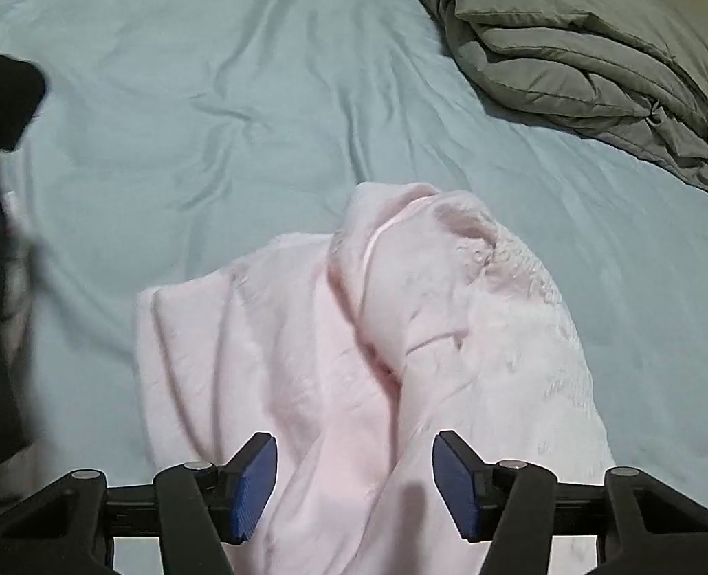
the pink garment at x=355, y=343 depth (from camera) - 9.8 inches
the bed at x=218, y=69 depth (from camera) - 19.4 inches
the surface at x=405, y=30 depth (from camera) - 28.8 inches
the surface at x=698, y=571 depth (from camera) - 2.1 inches
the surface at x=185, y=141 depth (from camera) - 15.9 inches
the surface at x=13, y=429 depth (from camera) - 4.4 inches
